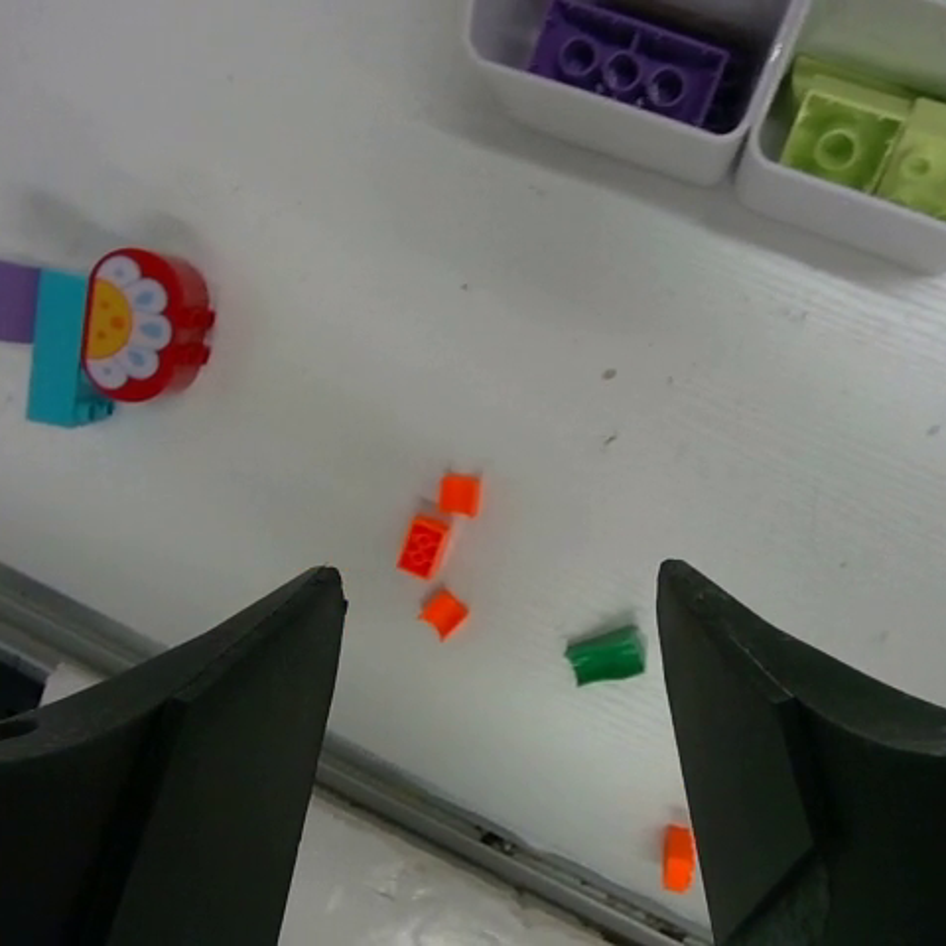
Q1. How far left/right must the TCP travel to sit in line with the green brick at [848, 127] (mm)? Number only. Positive means left.
A1. -107

Q2. With respect to the gripper, is the purple brick at [621, 58] located on the left or on the right?
A2. right

